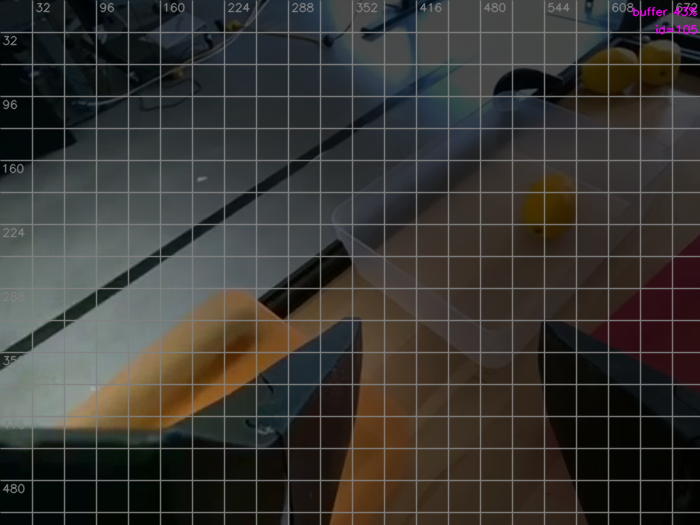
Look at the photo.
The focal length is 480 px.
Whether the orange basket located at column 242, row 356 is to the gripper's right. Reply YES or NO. NO
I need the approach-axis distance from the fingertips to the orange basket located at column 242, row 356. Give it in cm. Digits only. 24.3
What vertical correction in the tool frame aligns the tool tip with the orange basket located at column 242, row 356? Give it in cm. down: 14.9
